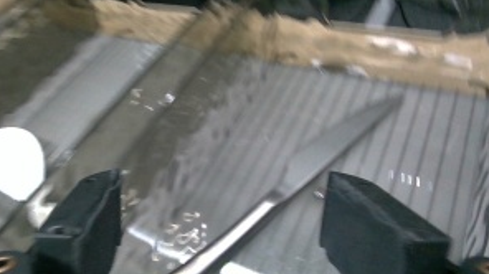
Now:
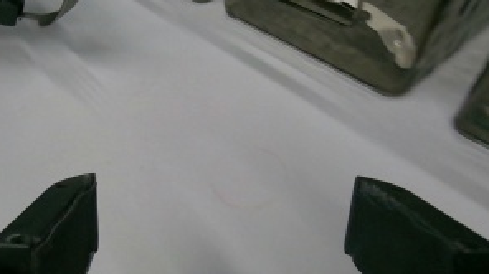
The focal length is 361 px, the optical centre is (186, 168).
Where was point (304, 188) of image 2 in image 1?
out of view
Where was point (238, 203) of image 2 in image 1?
out of view
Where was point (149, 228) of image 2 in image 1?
out of view
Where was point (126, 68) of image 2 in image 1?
out of view
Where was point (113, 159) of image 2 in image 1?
out of view
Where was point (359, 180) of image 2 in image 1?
on the gripper
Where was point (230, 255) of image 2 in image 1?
out of view
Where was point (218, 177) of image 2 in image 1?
out of view
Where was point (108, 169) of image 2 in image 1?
out of view
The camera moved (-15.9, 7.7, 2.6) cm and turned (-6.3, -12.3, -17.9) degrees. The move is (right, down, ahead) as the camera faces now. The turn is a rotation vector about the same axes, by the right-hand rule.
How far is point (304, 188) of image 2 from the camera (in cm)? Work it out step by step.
Match in image 1: out of view, so can't triangulate
Estimated depth ≈ 17.9 cm
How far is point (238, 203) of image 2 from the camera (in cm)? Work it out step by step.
Match in image 1: out of view, so can't triangulate
Estimated depth ≈ 18.2 cm
